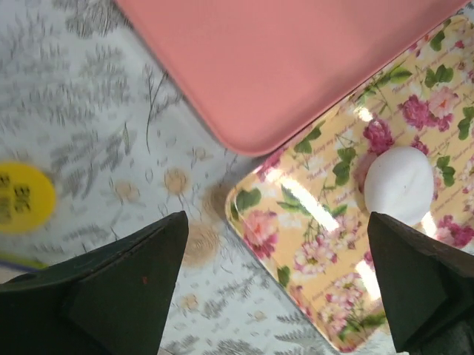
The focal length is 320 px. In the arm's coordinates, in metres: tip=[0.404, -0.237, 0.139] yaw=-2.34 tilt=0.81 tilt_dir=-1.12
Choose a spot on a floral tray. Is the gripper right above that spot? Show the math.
Floral tray: pixel (428, 106)
Where the gripper would land: (232, 187)
Error right in the image ≈ 0.198 m
Error up in the image ≈ 0.072 m
Image right, in the arm's axes = (cos(yaw), sin(yaw)) = (cos(-2.34), sin(-2.34)) = (-0.696, -0.718)
Image up, in the arm's axes = (-sin(yaw), cos(yaw)) = (0.718, -0.696)
Move = error right × image right + error up × image up = 0.198 × (-0.696, -0.718) + 0.072 × (0.718, -0.696) = (-0.086, -0.192) m
New position = tip + move = (0.404, -0.237) + (-0.086, -0.192) = (0.318, -0.429) m
Length of the move = √((-0.086)² + (-0.192)²) = 0.210 m
Lined up (within 0.02 m)? 0.210 ≥ 0.02, so no
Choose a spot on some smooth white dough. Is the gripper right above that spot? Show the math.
Smooth white dough: pixel (400, 177)
Where the gripper would land: (232, 187)
Error right in the image ≈ 0.142 m
Error up in the image ≈ 0.006 m
Image right, in the arm's axes = (cos(yaw), sin(yaw)) = (cos(-2.34), sin(-2.34)) = (-0.696, -0.718)
Image up, in the arm's axes = (-sin(yaw), cos(yaw)) = (0.718, -0.696)
Move = error right × image right + error up × image up = 0.142 × (-0.696, -0.718) + 0.006 × (0.718, -0.696) = (-0.095, -0.106) m
New position = tip + move = (0.404, -0.237) + (-0.095, -0.106) = (0.309, -0.343) m
Length of the move = √((-0.095)² + (-0.106)²) = 0.142 m
Lined up (within 0.02 m)? 0.142 ≥ 0.02, so no
